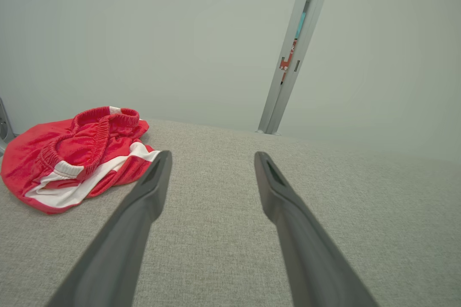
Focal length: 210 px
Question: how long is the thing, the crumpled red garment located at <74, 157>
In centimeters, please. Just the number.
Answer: 19.4

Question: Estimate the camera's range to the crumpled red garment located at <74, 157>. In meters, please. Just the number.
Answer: 0.241

